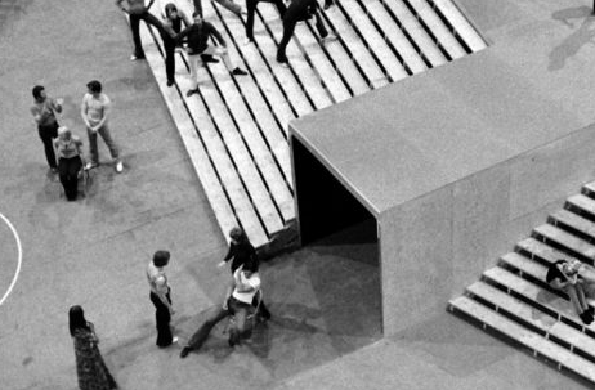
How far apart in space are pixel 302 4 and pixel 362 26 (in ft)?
4.34

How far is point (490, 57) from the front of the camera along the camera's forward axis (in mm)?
18188

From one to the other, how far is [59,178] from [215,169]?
90.7 inches

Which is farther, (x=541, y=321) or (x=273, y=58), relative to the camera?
(x=273, y=58)

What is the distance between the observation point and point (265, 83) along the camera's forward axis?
20458 millimetres

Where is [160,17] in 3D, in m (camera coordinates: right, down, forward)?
(-2.39, -3.12, 23.28)

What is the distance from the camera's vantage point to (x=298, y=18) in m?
19.7

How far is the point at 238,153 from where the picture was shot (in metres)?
19.7

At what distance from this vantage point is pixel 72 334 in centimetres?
1584

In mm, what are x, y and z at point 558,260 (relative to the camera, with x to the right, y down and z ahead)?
(3399, 861, 16872)

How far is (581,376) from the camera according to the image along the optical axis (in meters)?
16.0

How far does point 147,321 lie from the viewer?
17.6 meters

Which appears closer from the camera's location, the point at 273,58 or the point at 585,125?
the point at 585,125

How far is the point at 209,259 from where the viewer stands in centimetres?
1852

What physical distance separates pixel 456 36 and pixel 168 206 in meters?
4.93

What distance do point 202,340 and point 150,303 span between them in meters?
1.21

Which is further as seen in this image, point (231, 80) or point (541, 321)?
point (231, 80)

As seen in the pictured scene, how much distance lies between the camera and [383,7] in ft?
67.2

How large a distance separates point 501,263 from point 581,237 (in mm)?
1113

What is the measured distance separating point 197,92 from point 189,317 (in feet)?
15.5

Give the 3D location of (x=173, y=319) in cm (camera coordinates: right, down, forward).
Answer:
(-163, 165, 1760)
